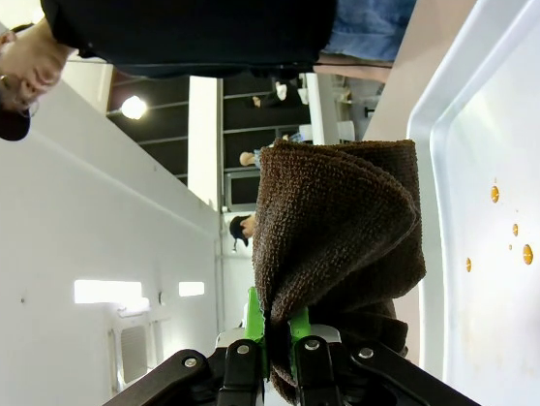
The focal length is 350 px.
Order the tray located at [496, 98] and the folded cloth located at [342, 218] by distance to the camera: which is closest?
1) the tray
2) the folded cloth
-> 2)
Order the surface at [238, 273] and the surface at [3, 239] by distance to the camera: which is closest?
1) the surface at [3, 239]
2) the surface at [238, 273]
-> 1)
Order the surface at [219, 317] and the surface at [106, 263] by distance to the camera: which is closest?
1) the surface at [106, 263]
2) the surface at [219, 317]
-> 1)
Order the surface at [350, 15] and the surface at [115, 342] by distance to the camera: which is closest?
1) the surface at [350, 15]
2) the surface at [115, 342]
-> 1)
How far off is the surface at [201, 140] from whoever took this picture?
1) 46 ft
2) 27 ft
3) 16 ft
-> 3)
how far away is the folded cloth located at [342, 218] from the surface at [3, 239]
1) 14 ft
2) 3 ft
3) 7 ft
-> 3)
